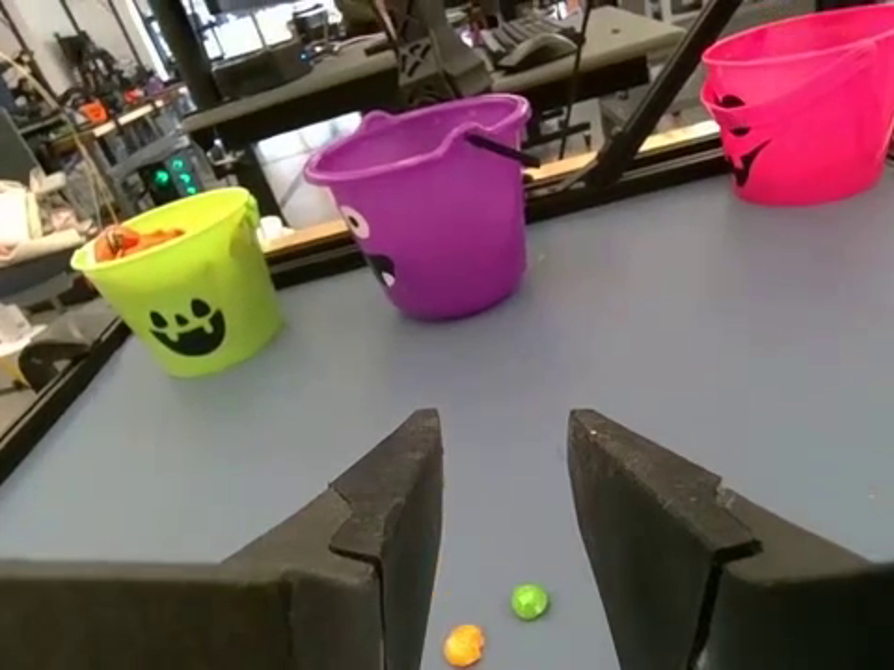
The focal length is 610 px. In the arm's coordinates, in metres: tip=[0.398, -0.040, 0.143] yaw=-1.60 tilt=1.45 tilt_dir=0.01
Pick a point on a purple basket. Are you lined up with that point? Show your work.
Purple basket: at (427, 192)
Where the gripper would land if lowered vertically: below the picture
Error right in the picture ≈ -0.035 m
Error up in the picture ≈ 0.292 m
Picture right, in the arm's axes = (cos(yaw), sin(yaw)) = (cos(-1.60), sin(-1.60)) = (-0.029, -1.000)
Picture up, in the arm's axes = (-sin(yaw), cos(yaw)) = (1.000, -0.029)
Move = error right × picture right + error up × picture up = -0.035 × (-0.029, -1.000) + 0.292 × (1.000, -0.029) = (0.293, 0.027) m
New position = tip + move = (0.398, -0.040) + (0.293, 0.027) = (0.691, -0.013) m
Distance to move = √(0.293² + 0.027²) = 0.294 m
Lined up (within 0.02 m)? 0.294 ≥ 0.02, so no
